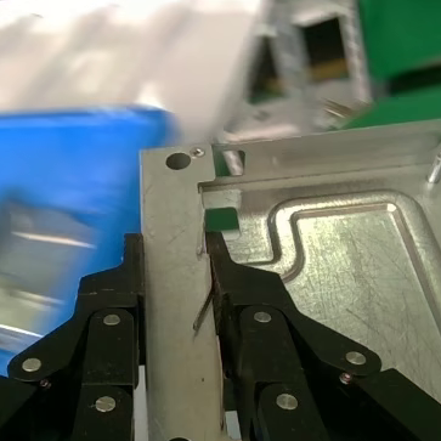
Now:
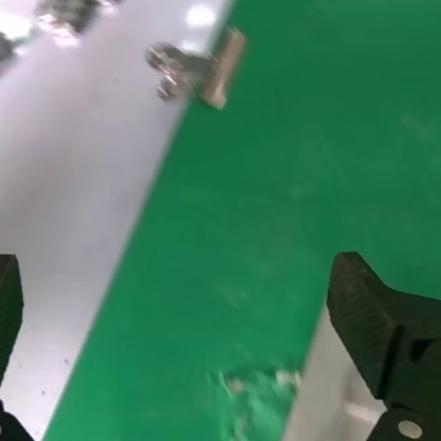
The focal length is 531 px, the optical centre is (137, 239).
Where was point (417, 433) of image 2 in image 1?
on the gripper
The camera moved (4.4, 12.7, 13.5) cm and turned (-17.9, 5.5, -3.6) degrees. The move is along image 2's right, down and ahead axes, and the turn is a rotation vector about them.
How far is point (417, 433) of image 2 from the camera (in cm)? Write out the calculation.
In image 1: it moves with the camera, so can't triangulate
Depth ~ 8.6 cm
